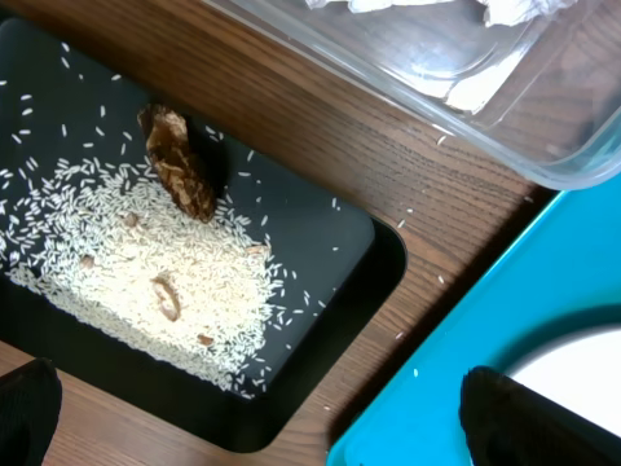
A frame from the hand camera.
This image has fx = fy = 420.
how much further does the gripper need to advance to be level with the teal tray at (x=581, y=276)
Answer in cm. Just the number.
14.6
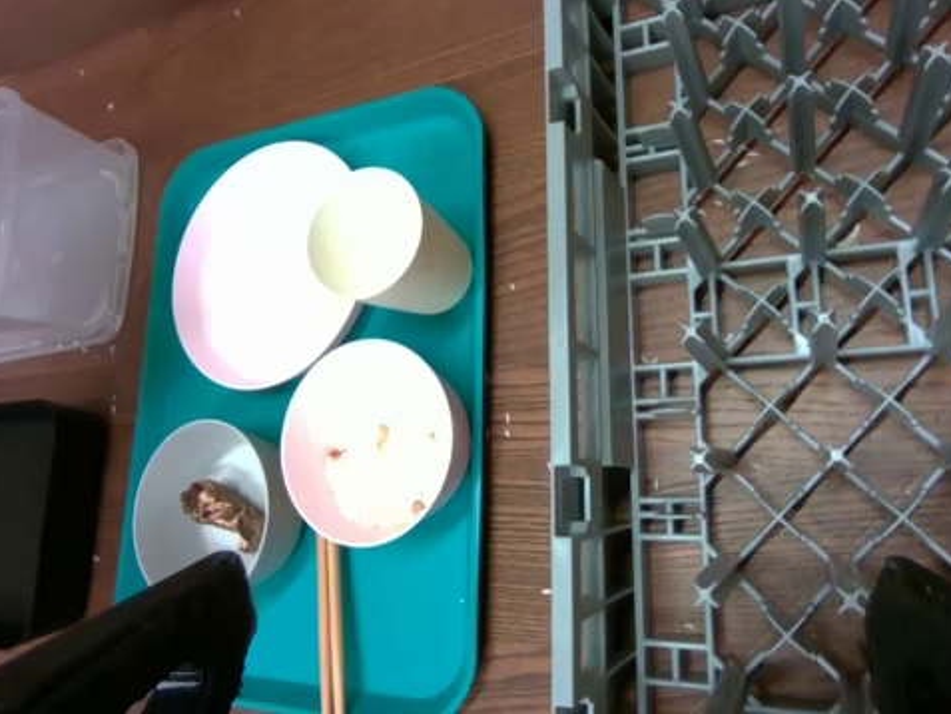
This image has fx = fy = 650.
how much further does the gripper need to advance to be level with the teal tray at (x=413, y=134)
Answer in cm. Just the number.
41.4
